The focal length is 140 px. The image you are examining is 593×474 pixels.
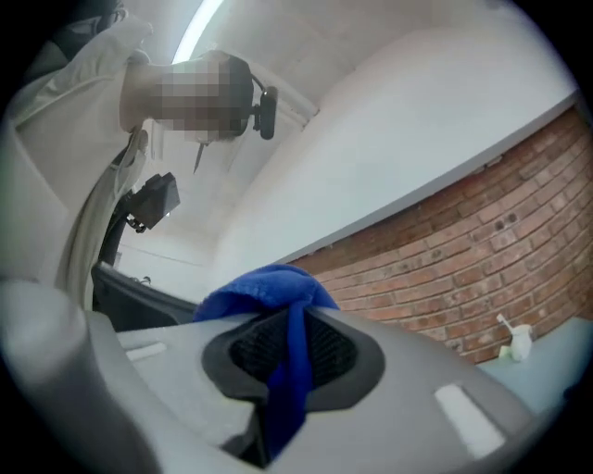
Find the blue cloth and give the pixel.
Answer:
[273,297]

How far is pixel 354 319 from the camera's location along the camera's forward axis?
0.255 feet

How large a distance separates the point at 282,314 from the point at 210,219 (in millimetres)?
3477

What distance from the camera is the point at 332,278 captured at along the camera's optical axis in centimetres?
77.1

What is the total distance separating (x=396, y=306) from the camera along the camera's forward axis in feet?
1.582

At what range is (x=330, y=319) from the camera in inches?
3.13

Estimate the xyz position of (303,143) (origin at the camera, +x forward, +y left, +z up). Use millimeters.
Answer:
(1088, -58, 821)

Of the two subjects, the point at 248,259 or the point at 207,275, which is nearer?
the point at 248,259

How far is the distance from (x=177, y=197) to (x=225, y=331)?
308 millimetres

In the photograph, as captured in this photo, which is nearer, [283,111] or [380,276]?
[380,276]

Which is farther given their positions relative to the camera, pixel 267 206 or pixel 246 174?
pixel 246 174

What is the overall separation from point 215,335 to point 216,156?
233.4cm

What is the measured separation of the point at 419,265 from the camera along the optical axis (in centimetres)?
45.6

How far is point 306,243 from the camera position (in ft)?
2.616

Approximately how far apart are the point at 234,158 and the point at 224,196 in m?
0.862

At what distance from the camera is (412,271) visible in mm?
471

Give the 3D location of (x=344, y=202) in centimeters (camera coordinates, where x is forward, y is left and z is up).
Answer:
(64.6, -22.8, 16.9)

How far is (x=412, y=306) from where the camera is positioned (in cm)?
43.2
